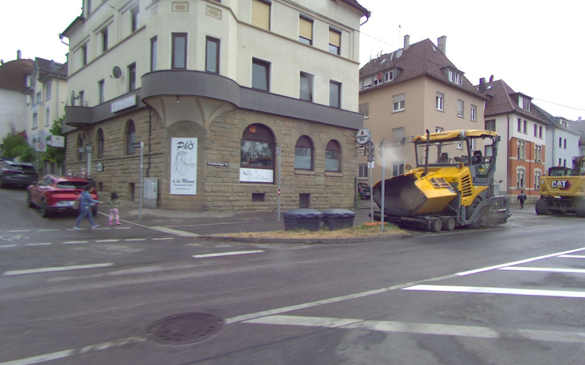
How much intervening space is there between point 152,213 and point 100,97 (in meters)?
12.4

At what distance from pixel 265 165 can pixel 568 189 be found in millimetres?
18973

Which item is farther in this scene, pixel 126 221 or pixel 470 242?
pixel 126 221

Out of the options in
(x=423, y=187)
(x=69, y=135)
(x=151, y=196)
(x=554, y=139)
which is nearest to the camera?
(x=423, y=187)

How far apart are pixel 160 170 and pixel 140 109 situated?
3.83m

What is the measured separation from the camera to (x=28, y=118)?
5130cm

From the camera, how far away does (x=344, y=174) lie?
20.7 metres

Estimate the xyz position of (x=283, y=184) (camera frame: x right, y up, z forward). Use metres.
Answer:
(-0.50, -0.12, 17.80)

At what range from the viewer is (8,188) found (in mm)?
18177

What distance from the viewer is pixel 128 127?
18128mm

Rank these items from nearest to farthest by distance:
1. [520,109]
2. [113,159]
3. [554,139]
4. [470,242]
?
[470,242], [113,159], [520,109], [554,139]

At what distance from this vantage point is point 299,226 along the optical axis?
9.74 meters

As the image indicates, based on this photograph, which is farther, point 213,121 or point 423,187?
point 213,121

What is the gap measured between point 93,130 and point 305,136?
14.0 m

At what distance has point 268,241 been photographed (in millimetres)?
8470

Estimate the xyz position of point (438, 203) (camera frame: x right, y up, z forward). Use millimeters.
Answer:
(5485, -744, 12350)

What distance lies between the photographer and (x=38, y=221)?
1098 cm

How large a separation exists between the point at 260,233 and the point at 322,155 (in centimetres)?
1131

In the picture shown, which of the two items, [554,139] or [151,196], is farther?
[554,139]

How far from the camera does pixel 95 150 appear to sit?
841 inches

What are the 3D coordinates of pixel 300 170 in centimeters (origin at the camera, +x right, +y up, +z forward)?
(47, 63, 1857)

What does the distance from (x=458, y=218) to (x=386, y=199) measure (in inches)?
106

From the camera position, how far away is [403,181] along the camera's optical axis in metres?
13.9
